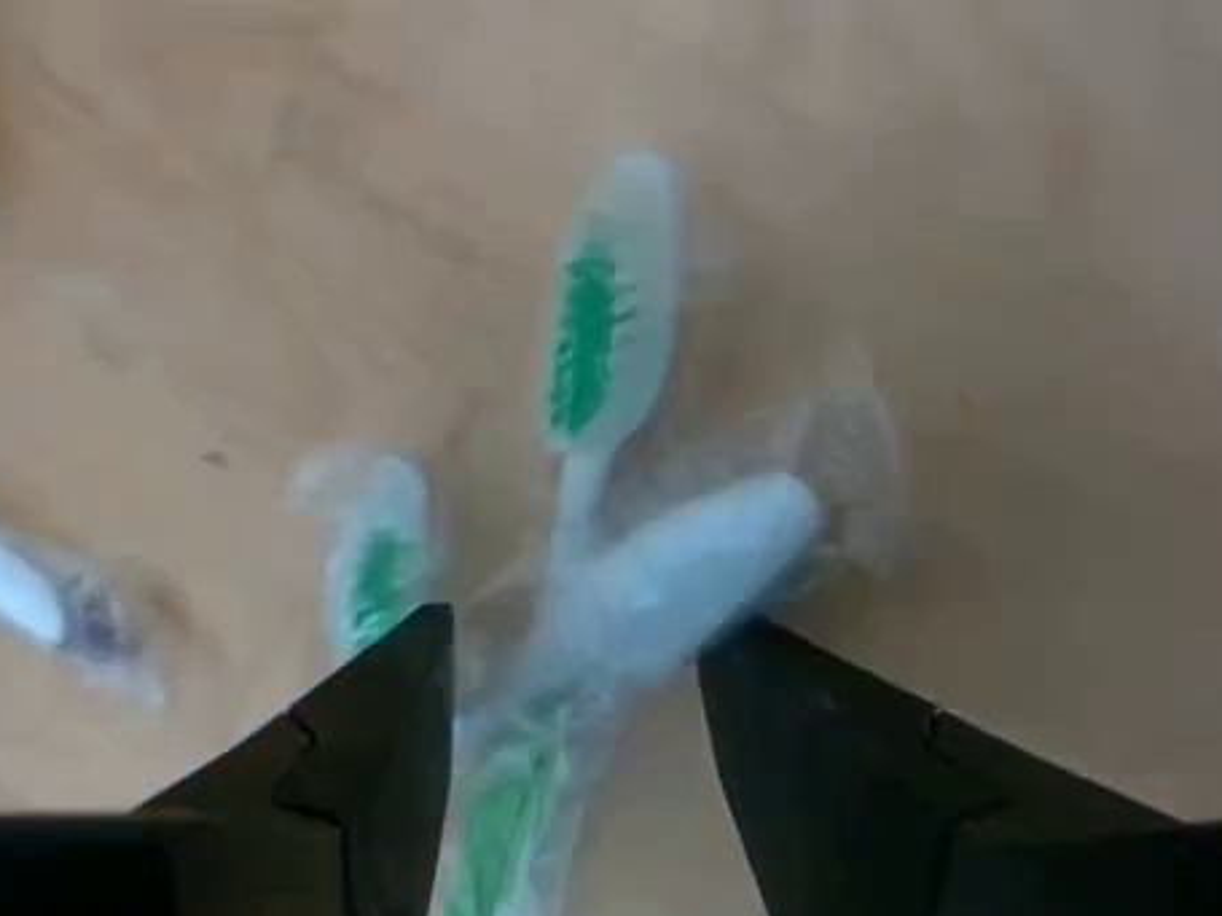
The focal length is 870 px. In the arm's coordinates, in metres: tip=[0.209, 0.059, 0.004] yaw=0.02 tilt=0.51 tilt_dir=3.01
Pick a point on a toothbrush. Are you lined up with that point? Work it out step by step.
Toothbrush: at (613, 326)
Where the gripper would land: (573, 635)
Error right in the image ≈ 0.004 m
Error up in the image ≈ 0.039 m
Image right, in the arm's axes = (cos(yaw), sin(yaw)) = (cos(0.02), sin(0.02)) = (1.000, 0.020)
Image up, in the arm's axes = (-sin(yaw), cos(yaw)) = (-0.020, 1.000)
Move = error right × image right + error up × image up = 0.004 × (1.000, 0.020) + 0.039 × (-0.020, 1.000) = (0.003, 0.039) m
Target = tip + move = (0.209, 0.059) + (0.003, 0.039) = (0.212, 0.098) m
Distance to move = √(0.003² + 0.039²) = 0.039 m
Lined up (within 0.02 m)? 0.039 ≥ 0.02, so no
